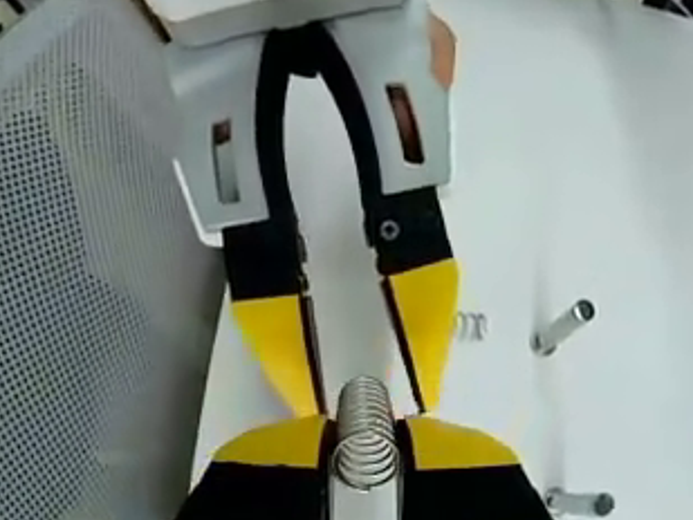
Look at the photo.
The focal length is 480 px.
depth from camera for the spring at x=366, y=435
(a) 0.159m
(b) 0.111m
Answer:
(b)
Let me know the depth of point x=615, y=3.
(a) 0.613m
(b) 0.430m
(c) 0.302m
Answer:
(b)
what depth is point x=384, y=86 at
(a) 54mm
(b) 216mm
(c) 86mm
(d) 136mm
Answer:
(d)
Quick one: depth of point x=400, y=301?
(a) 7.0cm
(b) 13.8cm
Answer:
(b)
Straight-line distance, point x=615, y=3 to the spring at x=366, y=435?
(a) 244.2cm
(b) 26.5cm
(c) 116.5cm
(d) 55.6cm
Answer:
(d)
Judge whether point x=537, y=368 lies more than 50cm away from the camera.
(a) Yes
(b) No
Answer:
(b)
